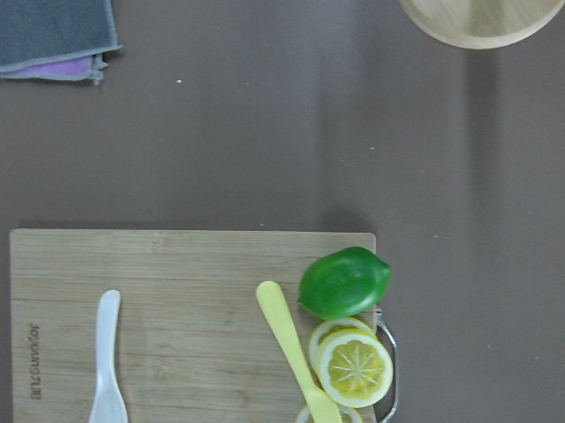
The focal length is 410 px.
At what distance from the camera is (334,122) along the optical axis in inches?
13.91

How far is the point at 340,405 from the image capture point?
33.5 cm

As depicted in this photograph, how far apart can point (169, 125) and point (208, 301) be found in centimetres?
16.3

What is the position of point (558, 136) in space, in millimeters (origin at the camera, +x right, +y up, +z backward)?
(226, 61, -333)

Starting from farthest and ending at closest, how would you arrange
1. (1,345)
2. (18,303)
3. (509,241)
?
(1,345) > (18,303) > (509,241)

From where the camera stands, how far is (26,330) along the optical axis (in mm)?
367

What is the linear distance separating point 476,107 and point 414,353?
0.215 meters

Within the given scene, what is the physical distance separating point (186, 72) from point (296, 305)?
0.229 metres

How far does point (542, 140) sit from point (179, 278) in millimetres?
325

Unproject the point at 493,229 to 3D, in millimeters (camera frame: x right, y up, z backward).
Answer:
(175, -16, -339)

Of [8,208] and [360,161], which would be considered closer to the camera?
[360,161]

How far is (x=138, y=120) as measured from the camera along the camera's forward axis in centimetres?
37.6

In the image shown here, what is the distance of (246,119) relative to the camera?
1.188ft

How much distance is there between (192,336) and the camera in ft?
1.156

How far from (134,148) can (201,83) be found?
0.086 meters

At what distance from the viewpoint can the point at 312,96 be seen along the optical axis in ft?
1.165

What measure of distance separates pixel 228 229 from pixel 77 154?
16.1 centimetres

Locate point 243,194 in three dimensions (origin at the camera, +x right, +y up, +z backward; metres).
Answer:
(-0.035, 0.014, -0.363)

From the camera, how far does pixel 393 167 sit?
0.348 metres

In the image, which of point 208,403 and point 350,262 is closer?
point 350,262

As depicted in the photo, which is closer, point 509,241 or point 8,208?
point 509,241

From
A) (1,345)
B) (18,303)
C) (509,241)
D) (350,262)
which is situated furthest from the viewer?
(1,345)

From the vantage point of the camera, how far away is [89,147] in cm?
38.1
